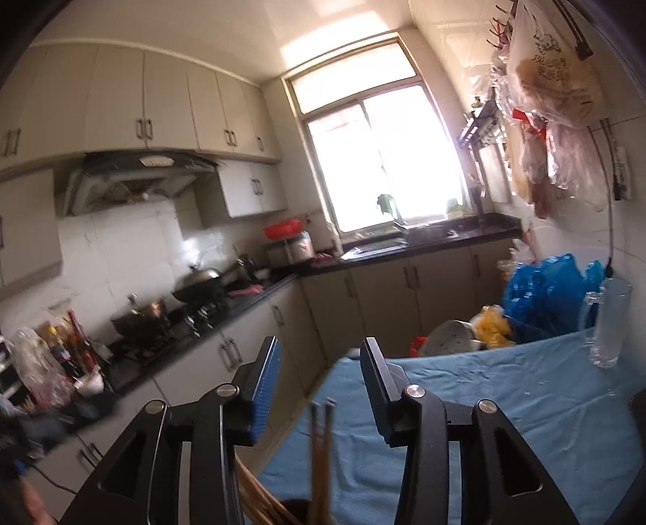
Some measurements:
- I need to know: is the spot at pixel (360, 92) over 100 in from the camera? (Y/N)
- N
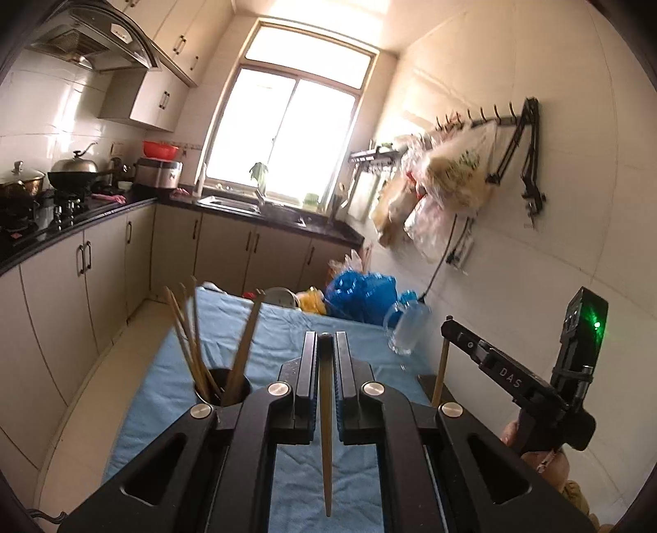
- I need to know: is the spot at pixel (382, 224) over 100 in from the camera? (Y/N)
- N
